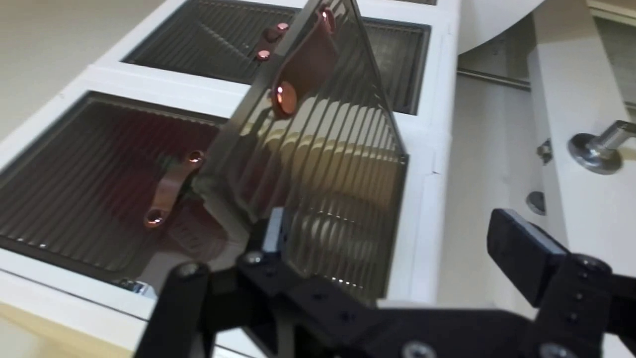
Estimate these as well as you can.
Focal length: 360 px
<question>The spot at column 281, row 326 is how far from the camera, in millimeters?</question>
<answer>roughly 98 millimeters</answer>
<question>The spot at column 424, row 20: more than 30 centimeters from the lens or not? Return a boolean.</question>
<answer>true</answer>
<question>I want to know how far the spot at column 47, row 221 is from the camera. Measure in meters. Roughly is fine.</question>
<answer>roughly 0.36 meters</answer>
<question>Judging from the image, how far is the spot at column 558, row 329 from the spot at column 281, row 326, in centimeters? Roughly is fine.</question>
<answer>roughly 7 centimeters</answer>
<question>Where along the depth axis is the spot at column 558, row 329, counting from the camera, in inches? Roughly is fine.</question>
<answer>roughly 3 inches</answer>
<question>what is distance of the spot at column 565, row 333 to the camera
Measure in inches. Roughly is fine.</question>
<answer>roughly 3 inches</answer>
